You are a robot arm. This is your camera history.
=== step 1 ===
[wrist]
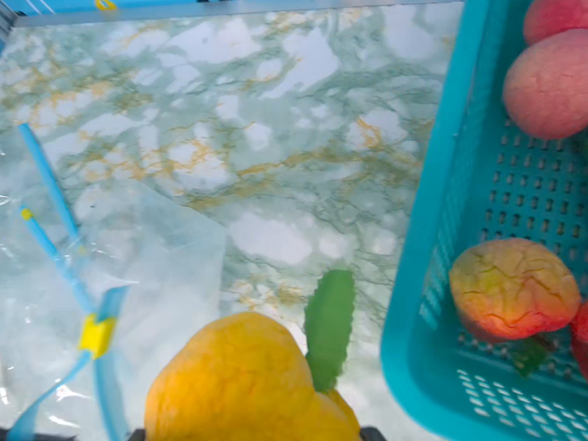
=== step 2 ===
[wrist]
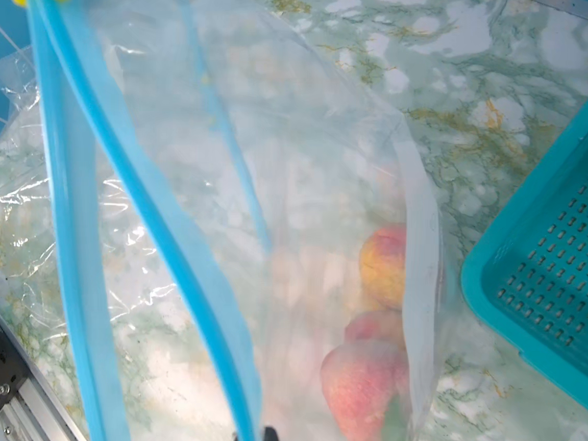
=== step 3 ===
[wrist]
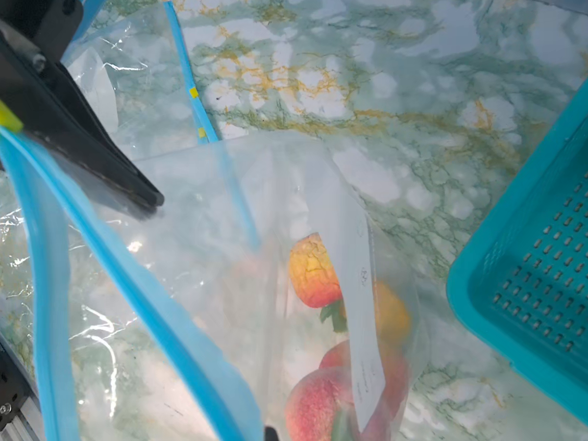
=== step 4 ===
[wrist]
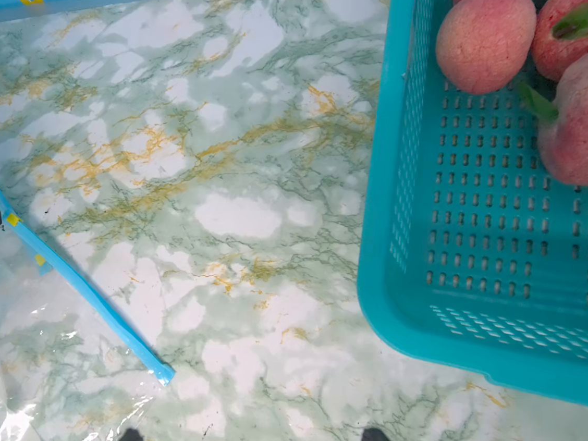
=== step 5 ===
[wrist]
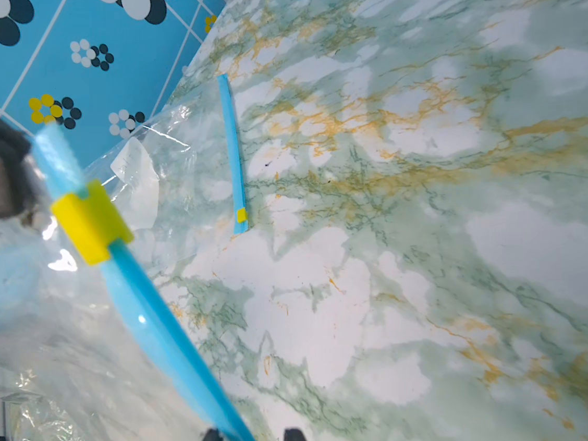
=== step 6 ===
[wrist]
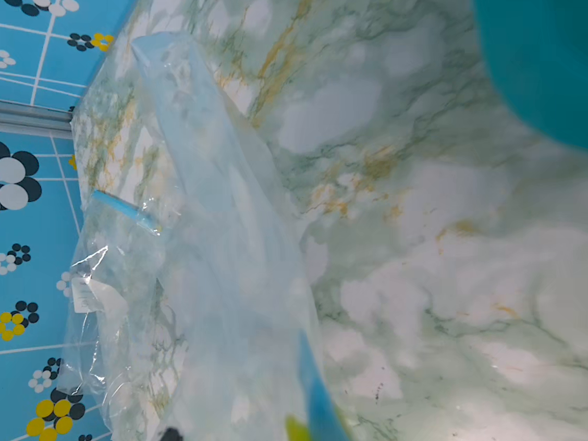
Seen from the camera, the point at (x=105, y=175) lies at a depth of 513 millimeters.
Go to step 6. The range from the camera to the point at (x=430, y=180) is 213 millimeters.
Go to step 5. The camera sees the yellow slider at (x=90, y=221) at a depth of 64 millimeters.
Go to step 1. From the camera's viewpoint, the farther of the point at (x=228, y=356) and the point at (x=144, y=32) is the point at (x=144, y=32).
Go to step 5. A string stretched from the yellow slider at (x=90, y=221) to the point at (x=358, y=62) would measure 319 millimeters.
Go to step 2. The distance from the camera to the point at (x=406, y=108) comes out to 444 millimeters.
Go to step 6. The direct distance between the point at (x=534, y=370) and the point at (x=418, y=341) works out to 53 millimeters.
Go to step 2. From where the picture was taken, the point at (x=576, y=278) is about 366 millimeters away.
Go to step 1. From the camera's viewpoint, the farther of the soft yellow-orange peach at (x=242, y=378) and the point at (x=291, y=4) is the point at (x=291, y=4).
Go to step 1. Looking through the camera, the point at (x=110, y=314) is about 332 millimeters away.
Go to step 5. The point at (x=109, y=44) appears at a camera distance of 535 millimeters.
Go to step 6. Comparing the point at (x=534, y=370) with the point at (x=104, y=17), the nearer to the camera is the point at (x=534, y=370).
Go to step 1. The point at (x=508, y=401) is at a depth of 211 millimeters.
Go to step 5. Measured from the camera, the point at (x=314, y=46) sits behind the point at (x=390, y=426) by 204 millimeters.
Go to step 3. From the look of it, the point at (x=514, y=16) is 446 millimeters from the camera.
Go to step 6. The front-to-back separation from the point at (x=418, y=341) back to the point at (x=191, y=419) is 122 millimeters.
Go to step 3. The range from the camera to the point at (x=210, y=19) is 529 millimeters.
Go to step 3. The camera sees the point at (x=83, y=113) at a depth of 124 millimeters.
